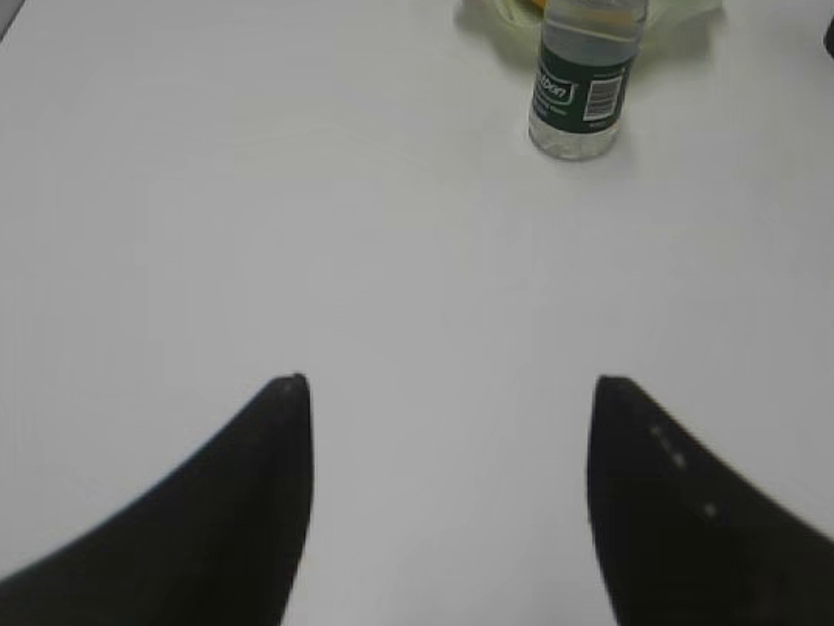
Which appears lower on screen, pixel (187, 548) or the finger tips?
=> Pixel (187, 548)
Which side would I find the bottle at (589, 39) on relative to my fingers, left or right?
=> Right
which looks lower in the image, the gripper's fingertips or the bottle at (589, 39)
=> The gripper's fingertips
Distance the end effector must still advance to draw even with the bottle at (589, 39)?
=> Around 342 mm
